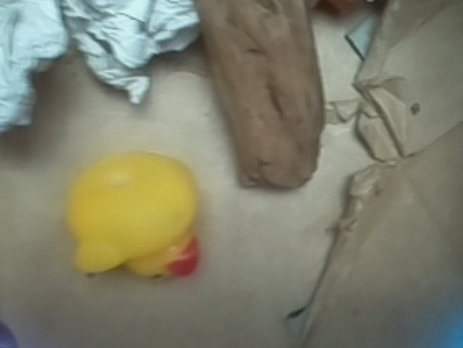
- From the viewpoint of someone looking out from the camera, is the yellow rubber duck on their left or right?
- left
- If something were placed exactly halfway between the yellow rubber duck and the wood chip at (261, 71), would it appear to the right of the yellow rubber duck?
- yes
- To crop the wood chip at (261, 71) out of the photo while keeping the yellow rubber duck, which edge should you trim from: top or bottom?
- top
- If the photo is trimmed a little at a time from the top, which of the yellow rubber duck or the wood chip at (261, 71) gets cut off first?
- the wood chip
